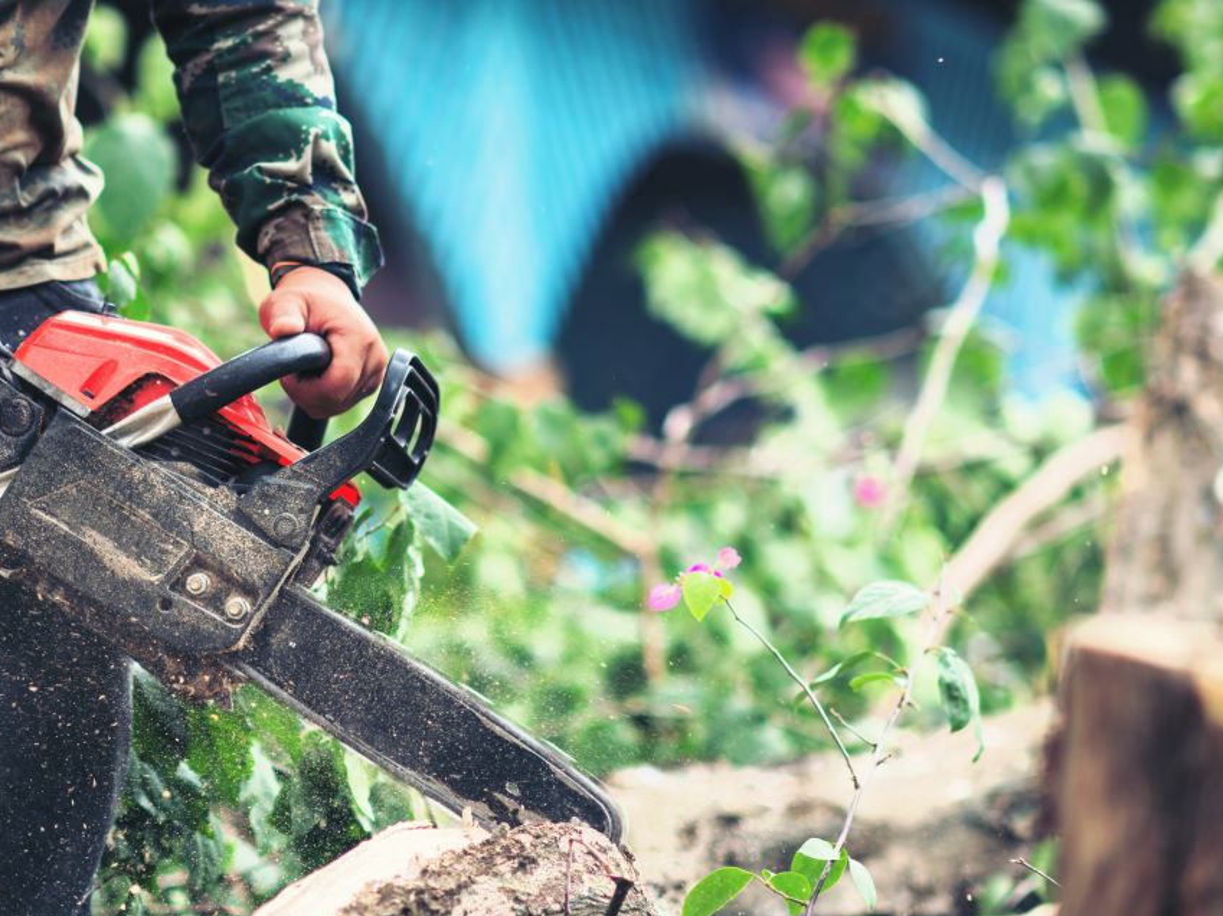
As far as I can tell, the chainsaw seen at 209,535 is 164 cm from the camera.
From the viewpoint of this photo, the black handle grip seen at 251,373 is 164 cm away.
Relative to the camera, the spot at pixel 1181,559 is deeper than the spot at pixel 291,524 by 115 cm.
Depth-wise, the spot at pixel 222,91 exceeds the spot at pixel 1137,825 by 75 cm.
